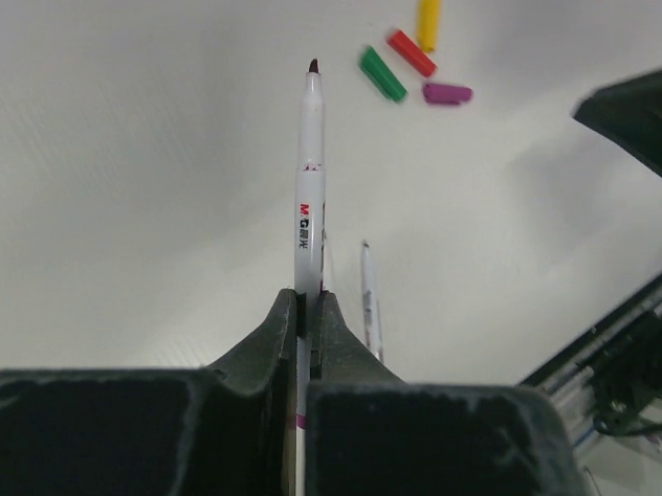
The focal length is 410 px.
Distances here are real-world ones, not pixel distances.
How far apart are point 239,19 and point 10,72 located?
4.96 inches

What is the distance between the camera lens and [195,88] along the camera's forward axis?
241 millimetres

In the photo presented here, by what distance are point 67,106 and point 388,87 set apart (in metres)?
0.197

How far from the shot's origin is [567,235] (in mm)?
378

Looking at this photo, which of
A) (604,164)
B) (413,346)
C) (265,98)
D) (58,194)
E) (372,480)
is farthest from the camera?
(604,164)

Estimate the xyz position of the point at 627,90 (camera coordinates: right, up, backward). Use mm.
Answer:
(153, 81, -211)

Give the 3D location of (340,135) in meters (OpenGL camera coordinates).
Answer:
(0.007, 0.077, -0.280)

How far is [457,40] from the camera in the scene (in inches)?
12.50

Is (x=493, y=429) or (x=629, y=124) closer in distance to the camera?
(x=493, y=429)

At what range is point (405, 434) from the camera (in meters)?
0.031

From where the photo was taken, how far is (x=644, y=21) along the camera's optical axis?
0.411 meters

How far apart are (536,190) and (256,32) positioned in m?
0.264

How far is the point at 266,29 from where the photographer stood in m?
0.257

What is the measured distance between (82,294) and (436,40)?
0.296 m

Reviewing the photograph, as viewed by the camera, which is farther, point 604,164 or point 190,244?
point 604,164

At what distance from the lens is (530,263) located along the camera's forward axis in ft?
1.181

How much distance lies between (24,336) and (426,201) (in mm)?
267

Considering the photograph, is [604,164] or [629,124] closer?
[629,124]

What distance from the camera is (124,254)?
0.229 meters

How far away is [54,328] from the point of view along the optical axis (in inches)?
8.53

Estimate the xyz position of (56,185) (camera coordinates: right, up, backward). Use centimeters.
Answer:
(-14.6, 3.3, -21.5)

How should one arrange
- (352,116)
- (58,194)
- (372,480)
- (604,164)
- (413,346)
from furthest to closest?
(604,164)
(413,346)
(352,116)
(58,194)
(372,480)

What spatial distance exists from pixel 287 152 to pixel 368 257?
9.2cm
